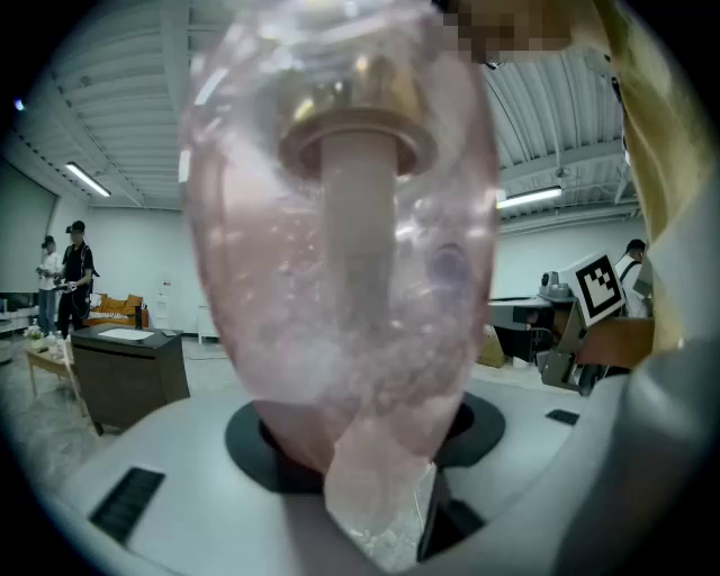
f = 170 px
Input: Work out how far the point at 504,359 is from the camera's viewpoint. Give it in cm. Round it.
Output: 237 centimetres from the camera.
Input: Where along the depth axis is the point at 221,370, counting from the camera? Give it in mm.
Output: Looks like 1705 millimetres.
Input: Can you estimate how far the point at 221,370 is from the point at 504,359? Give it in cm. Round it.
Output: About 442 centimetres, straight-line.
